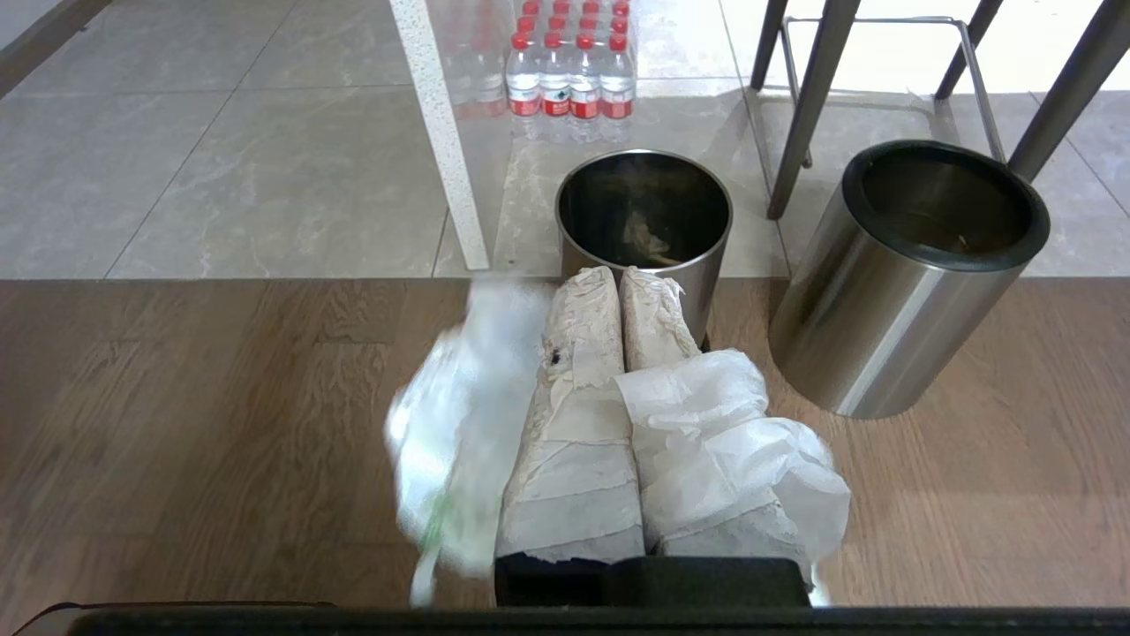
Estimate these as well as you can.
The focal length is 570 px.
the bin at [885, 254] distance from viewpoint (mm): 603
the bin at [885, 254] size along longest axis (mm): 367
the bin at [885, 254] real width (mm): 216
